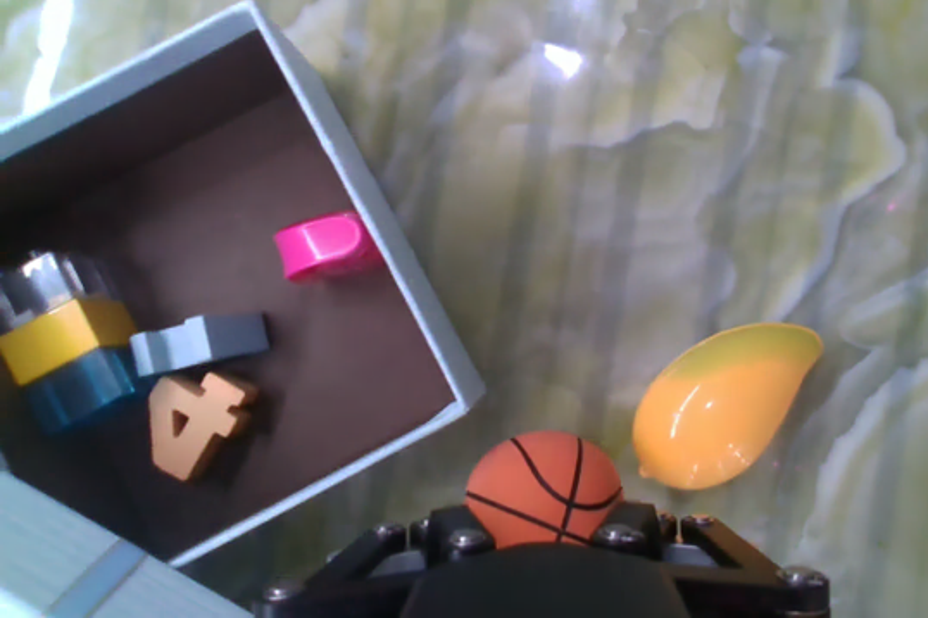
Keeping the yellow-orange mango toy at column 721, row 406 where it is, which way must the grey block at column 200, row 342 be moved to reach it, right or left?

right

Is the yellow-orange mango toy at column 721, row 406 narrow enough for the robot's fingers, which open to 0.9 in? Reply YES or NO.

NO.

